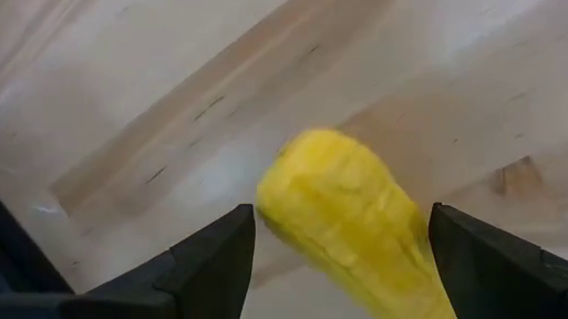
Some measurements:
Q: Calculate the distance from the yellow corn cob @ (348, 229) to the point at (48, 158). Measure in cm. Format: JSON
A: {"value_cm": 14.1}
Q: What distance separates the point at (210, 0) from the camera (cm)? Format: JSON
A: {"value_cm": 13.1}
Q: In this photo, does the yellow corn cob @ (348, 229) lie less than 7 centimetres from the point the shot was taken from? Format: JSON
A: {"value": false}
